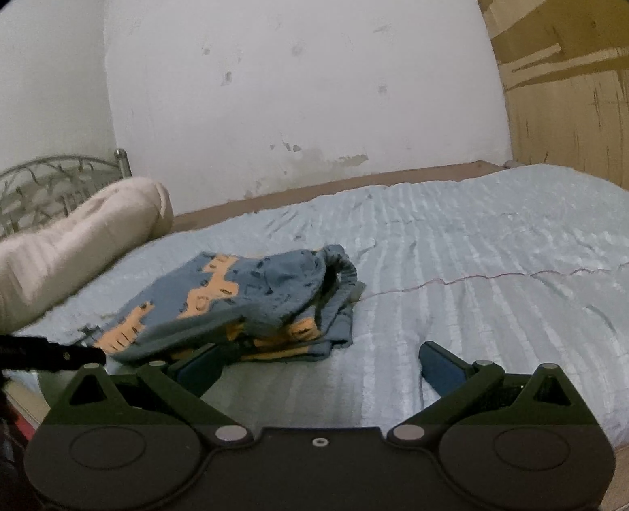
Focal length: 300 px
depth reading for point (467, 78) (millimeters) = 1106
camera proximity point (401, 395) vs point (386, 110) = point (401, 395)
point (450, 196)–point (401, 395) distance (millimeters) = 433
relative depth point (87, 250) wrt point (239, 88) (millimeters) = -785
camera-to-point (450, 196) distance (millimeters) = 477
